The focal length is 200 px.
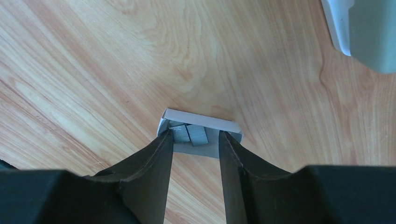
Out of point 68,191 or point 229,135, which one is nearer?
point 68,191

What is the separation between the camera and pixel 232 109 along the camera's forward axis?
14.6 cm

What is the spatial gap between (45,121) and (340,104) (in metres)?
0.22

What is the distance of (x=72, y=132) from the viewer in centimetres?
15.3

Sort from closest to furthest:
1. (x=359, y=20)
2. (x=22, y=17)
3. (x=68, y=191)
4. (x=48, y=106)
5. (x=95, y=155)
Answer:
(x=68, y=191), (x=359, y=20), (x=22, y=17), (x=48, y=106), (x=95, y=155)

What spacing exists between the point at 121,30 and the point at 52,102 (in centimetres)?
7.3

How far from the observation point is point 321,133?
16.3 centimetres

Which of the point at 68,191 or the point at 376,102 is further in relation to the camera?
the point at 376,102

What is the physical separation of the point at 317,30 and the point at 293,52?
0.057ft

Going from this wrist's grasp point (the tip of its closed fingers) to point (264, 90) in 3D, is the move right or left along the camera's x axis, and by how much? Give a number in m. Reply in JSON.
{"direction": "right", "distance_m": 0.053}

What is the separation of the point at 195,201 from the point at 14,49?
0.19m

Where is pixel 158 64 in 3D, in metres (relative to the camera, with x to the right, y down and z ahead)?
(-0.023, -0.029, 0.125)

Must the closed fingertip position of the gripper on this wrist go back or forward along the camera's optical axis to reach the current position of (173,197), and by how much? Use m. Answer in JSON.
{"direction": "forward", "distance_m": 0.056}

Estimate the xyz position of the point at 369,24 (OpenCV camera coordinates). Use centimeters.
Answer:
(7.2, -3.6, 8.3)

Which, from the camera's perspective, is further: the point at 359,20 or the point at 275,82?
the point at 275,82

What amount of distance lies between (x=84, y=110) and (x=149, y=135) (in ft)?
0.16

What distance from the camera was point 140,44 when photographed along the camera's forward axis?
11.8 cm

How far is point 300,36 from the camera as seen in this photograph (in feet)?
0.39

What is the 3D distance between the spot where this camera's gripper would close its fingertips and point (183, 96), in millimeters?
30

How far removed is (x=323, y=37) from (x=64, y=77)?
16.3 centimetres

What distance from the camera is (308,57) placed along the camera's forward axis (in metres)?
0.13

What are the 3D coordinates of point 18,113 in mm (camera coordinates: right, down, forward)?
(-127, 2, 141)

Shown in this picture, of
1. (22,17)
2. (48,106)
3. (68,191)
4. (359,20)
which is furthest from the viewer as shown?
(48,106)

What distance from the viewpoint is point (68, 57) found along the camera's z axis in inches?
4.73

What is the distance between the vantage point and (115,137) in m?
0.16

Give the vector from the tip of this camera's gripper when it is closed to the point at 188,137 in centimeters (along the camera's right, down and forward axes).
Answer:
(0.0, 0.2, 0.2)

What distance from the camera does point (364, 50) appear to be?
94mm
